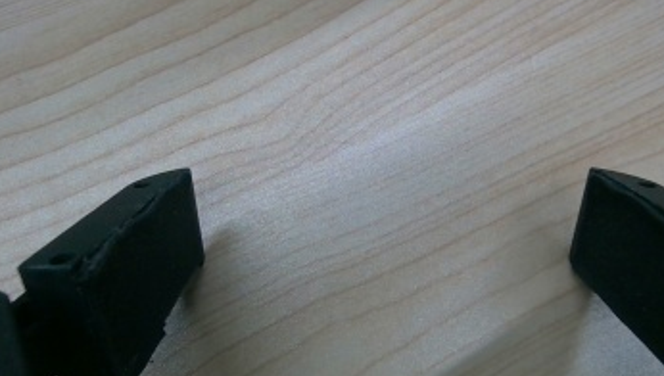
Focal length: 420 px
Q1. Depth of pixel column 574, row 152 from the viewer? Round it. Say it as you would aloud.
A1. Eleven centimetres

Q2. Could you estimate how far pixel column 125, row 135 is from the camera? Round it. Say it as you would aloud.
A2. Twelve centimetres

Q3. Estimate the true distance between pixel column 363, row 58 and pixel column 208, row 190. Round it. Say it as you would aloud.
A3. Six centimetres

Q4. Estimate how far pixel column 567, row 129 lies from pixel column 125, row 135 in the physical scene. Round it. Say it as you would aloud.
A4. Thirteen centimetres

Q5. In this picture, how far from the camera is pixel column 567, row 129? Round it. Say it as you would aloud.
A5. Twelve centimetres

Q6. When you look at this picture and think about how far things are from the camera, which would you say is nearer, pixel column 231, row 307 or pixel column 363, row 58?
A6. Pixel column 231, row 307

Q7. Which one's further back, pixel column 208, row 190 or pixel column 25, row 31?
A7. Pixel column 25, row 31

Q8. Find the real distance, not the image one, between pixel column 574, row 152 and pixel column 231, row 307. Round it. Say it as you would aloud.
A8. Ten centimetres

